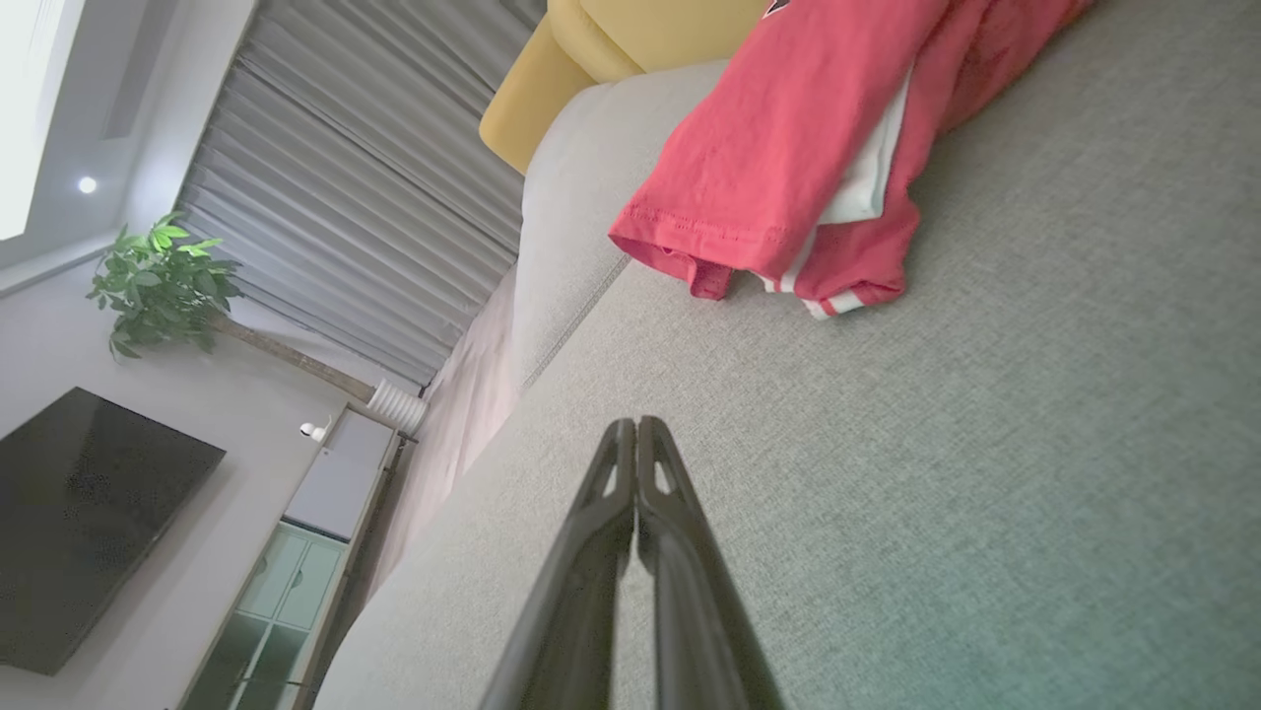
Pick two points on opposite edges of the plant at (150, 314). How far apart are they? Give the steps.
True size ≈ 76.5 cm
Edge pixels: (127, 356), (192, 239)
Size in the image = √((192 - 127)² + (356 - 239)²) = 134 px
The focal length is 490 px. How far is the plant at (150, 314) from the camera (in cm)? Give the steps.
Depth = focal length × true size / size in the image = 490 × 76.5 / 134 = 279.7 cm
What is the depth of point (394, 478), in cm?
315.2
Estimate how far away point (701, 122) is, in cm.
23.4
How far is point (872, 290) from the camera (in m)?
0.171
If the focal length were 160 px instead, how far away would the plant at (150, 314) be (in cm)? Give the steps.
Depth = focal length × true size / size in the image = 160 × 76.5 / 134 = 91.3 cm
